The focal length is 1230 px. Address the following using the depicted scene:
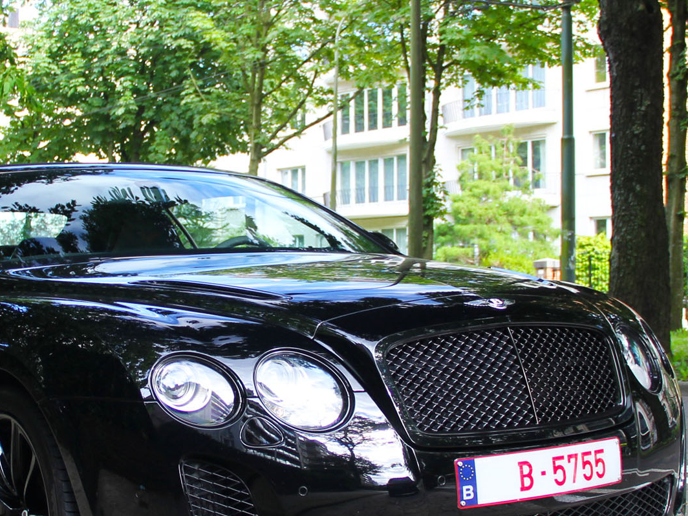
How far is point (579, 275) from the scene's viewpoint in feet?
109

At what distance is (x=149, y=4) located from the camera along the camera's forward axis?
34305mm

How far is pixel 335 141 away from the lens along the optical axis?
1513 inches

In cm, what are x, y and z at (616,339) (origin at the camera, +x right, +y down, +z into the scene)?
(80, 24, 373)

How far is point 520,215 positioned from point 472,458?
37051 millimetres

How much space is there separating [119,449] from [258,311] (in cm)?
52

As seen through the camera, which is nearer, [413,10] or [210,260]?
[210,260]

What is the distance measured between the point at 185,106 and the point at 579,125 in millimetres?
17626

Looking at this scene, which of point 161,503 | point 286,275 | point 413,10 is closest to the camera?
point 161,503

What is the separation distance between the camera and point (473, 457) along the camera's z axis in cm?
323

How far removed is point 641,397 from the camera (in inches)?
146

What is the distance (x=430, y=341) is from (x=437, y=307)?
15 cm

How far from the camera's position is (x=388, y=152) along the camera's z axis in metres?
55.9

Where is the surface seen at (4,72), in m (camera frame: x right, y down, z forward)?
(-3.78, -2.07, 13.51)

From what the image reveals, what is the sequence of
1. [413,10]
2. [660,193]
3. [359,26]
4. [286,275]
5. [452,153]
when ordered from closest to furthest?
[286,275] < [660,193] < [413,10] < [359,26] < [452,153]

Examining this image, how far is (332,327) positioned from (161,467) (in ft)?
1.89

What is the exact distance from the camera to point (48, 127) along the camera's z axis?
1364 inches

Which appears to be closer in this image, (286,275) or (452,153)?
(286,275)

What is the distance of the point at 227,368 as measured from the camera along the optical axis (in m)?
3.14

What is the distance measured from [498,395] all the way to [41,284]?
1490mm

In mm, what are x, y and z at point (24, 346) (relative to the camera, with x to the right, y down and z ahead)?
(-933, 258, 3548)

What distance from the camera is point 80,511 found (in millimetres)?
3303

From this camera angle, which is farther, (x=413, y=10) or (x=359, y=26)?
(x=359, y=26)
